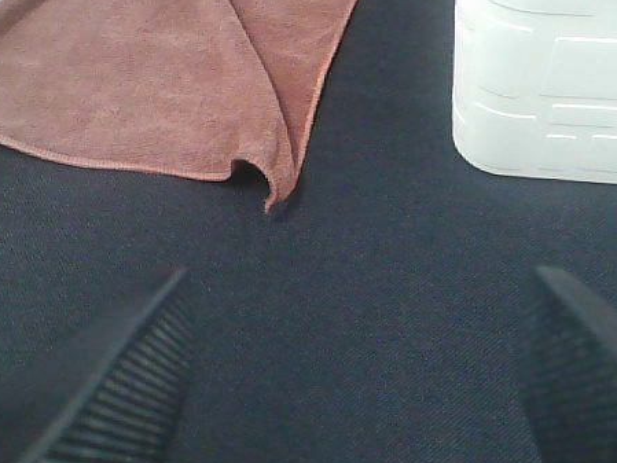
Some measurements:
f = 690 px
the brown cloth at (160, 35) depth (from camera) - 53 centimetres.
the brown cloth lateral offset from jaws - Left: 14 centimetres.
